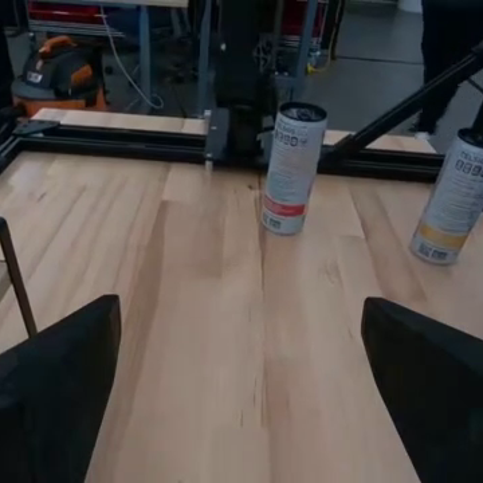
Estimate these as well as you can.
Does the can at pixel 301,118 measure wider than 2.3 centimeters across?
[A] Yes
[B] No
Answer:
[A]
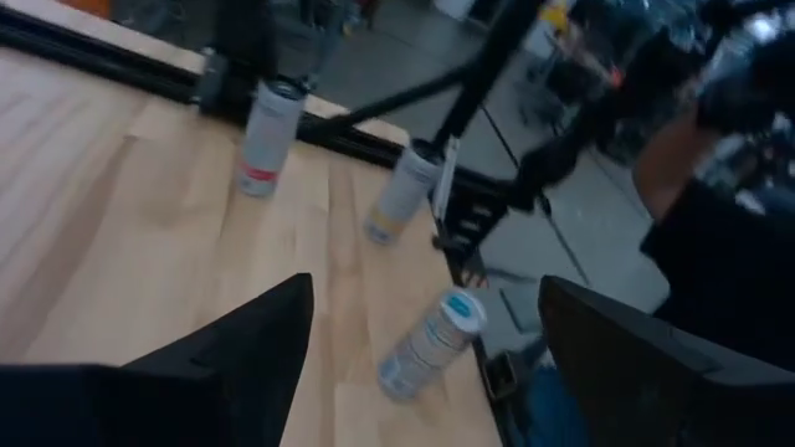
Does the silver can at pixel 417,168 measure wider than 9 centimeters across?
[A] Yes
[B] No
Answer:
[B]
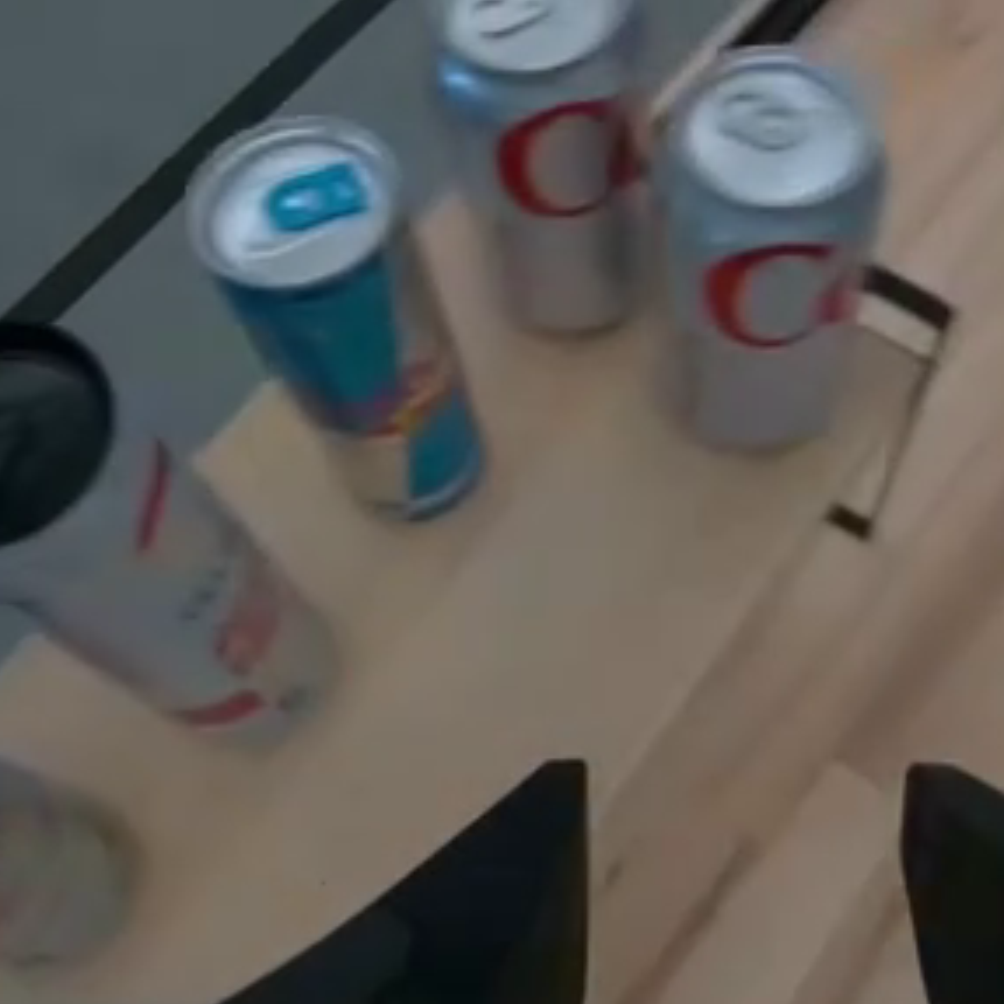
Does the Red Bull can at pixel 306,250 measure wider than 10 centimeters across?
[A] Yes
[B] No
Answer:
[B]
